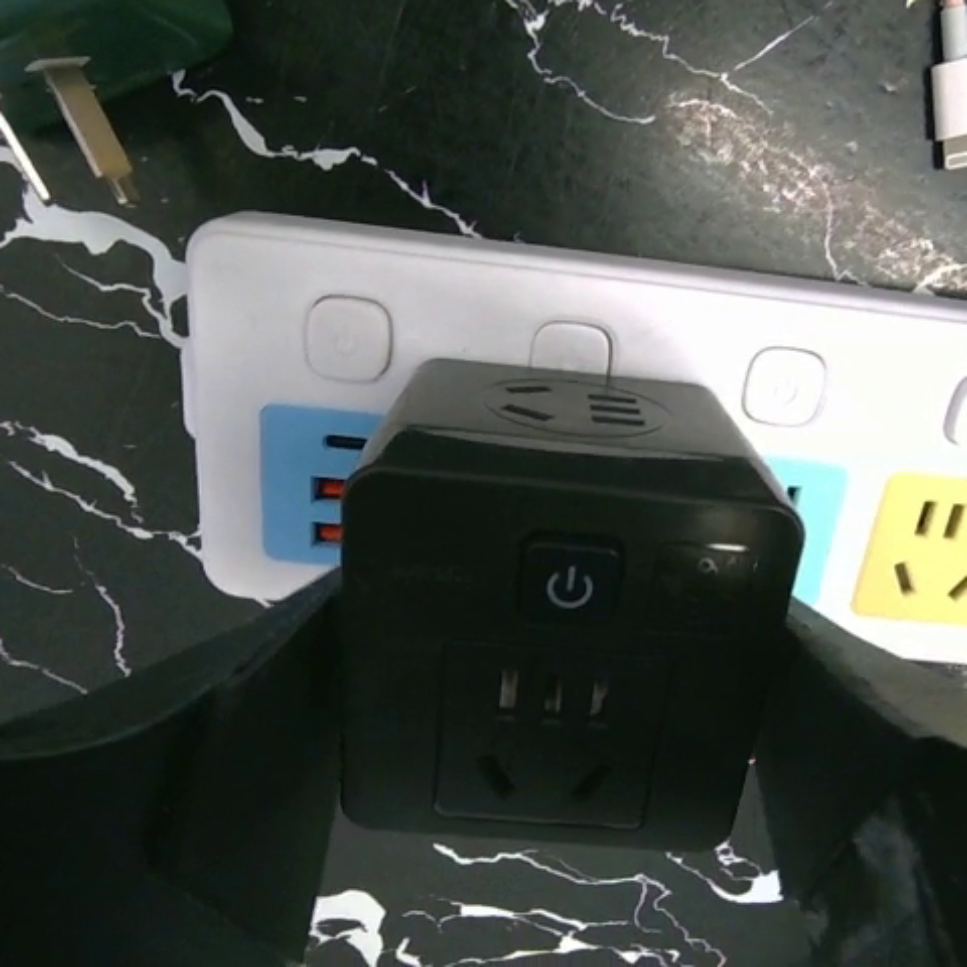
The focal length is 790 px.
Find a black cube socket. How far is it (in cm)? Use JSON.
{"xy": [573, 544], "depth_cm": 9.8}
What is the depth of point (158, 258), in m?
0.170
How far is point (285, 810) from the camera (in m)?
0.105
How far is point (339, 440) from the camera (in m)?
0.155
